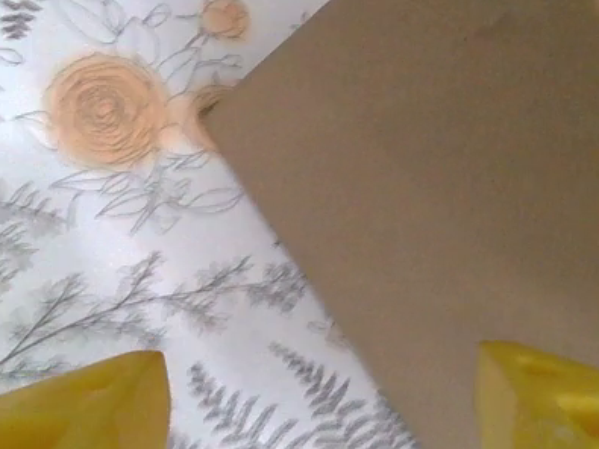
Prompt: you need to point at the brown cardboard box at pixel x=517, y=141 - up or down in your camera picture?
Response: Up.

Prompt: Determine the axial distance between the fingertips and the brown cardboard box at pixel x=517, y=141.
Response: 0.8 inches.

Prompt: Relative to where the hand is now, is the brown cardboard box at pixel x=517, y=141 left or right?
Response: Right.

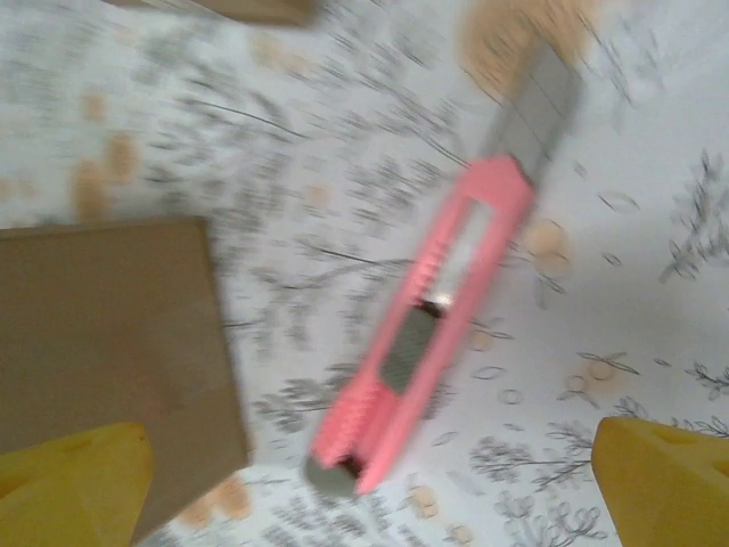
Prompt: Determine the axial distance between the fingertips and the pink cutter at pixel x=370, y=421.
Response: 2.7 inches.

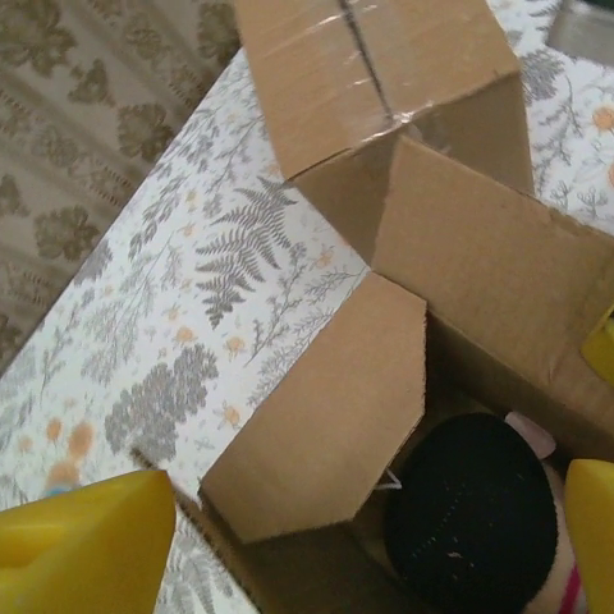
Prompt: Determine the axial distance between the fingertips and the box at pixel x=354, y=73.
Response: 9.4 inches.

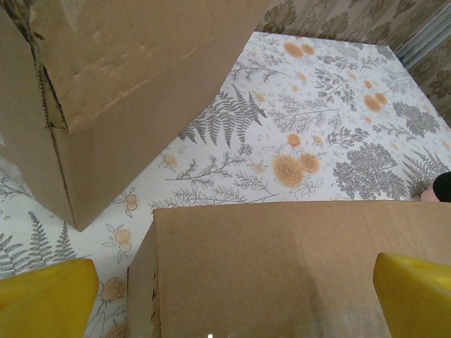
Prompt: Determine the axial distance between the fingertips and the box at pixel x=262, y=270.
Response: 0.4 inches.

